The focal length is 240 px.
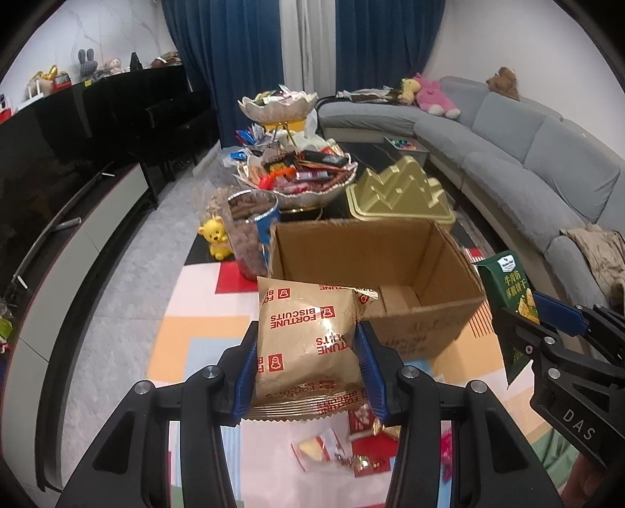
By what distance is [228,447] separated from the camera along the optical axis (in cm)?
23.7

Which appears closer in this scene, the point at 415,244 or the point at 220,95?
the point at 415,244

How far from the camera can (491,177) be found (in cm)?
83.6

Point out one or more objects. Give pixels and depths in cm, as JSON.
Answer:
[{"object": "open cardboard box", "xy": [406, 312], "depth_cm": 20.3}]

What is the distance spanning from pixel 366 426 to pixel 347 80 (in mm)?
2747

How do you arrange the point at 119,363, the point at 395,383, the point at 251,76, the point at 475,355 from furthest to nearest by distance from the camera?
1. the point at 251,76
2. the point at 119,363
3. the point at 475,355
4. the point at 395,383

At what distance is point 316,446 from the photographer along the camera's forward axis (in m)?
0.233

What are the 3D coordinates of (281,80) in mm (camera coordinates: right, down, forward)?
(-278, -1845, 1869)

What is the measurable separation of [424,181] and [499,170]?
2.864ft

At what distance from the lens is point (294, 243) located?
1.058ft

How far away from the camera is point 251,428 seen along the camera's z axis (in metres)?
0.260

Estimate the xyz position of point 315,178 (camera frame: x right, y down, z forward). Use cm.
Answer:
(1.1, -17.9, 47.1)

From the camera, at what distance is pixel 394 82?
1923 millimetres

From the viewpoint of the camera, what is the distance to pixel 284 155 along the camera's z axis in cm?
57.1

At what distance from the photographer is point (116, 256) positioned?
114.0cm

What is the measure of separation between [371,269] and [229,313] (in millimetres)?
246

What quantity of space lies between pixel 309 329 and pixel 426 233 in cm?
29.1

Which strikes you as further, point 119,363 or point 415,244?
point 119,363
